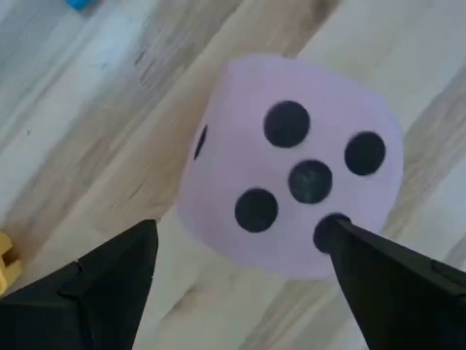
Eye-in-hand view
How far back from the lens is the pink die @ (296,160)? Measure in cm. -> 11 cm.
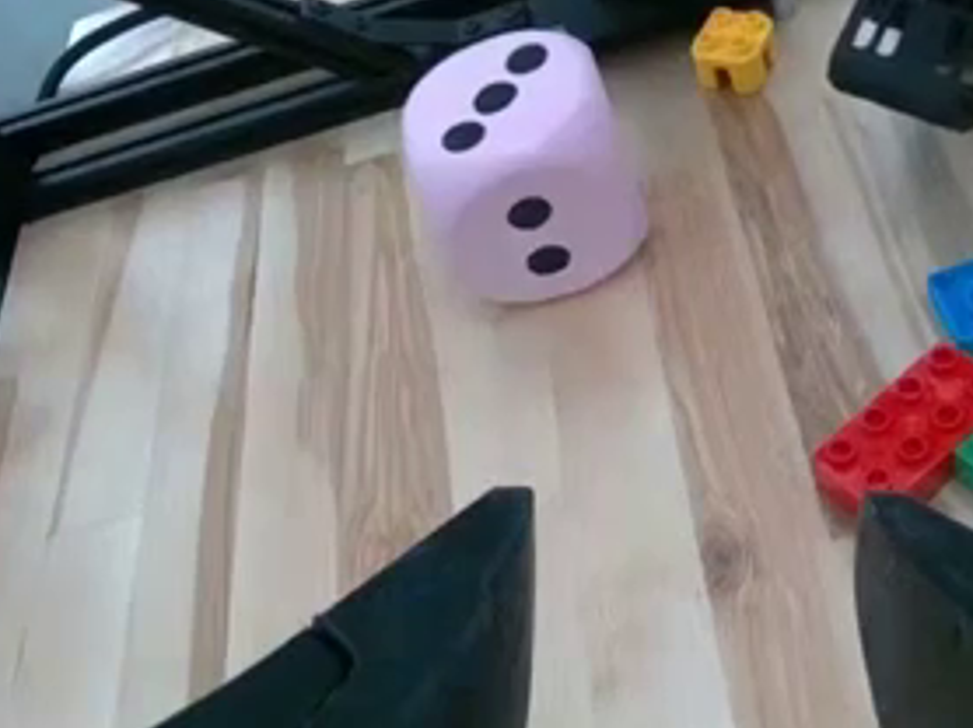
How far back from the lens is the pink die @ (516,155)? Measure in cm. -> 41 cm.
